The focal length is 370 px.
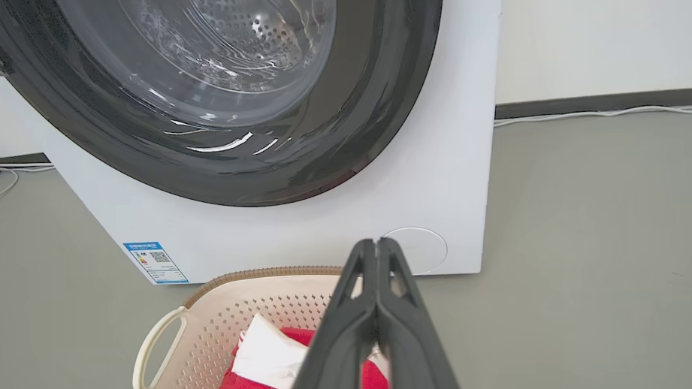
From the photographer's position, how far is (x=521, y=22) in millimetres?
894

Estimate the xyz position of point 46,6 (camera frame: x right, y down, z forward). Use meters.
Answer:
(-0.323, -0.203, 0.413)

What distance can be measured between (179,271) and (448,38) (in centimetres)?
59.7

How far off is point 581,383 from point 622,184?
1.592 feet

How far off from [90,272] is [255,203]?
572mm

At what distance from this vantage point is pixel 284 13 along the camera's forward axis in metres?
0.42

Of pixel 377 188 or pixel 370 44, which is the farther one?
pixel 377 188

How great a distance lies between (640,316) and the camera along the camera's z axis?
0.51 meters

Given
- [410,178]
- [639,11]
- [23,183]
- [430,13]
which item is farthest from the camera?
[23,183]

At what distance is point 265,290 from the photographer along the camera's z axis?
56.9cm

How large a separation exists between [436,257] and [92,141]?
20.42 inches

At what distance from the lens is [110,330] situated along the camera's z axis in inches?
26.98

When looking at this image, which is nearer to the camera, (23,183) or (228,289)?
(228,289)

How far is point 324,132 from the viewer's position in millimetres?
441

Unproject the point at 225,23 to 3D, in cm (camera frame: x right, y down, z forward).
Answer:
(-13.8, -19.7, 44.2)

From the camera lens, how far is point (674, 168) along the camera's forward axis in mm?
748

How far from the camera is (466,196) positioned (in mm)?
519

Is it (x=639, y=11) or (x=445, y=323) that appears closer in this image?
(x=445, y=323)

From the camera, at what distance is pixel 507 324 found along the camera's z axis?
1.789 feet

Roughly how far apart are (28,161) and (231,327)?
1269mm

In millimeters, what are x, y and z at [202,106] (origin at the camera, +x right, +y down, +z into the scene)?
(-177, -109, 472)

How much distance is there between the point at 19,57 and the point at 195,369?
0.42m

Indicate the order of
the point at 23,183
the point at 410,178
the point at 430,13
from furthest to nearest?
the point at 23,183
the point at 410,178
the point at 430,13
